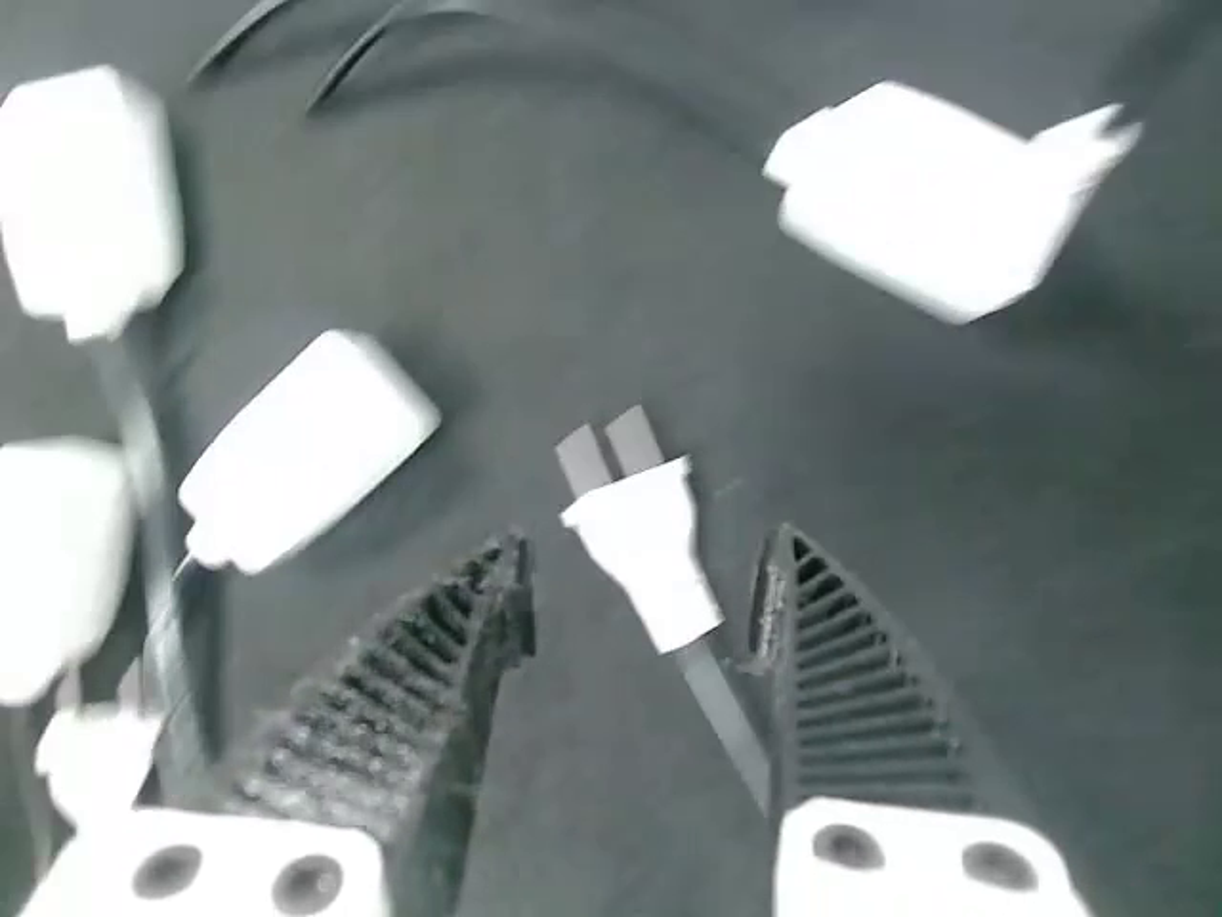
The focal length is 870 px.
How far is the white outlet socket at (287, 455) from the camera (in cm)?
19.2
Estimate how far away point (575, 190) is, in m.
0.201
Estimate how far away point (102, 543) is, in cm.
20.1
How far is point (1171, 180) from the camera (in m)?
0.184
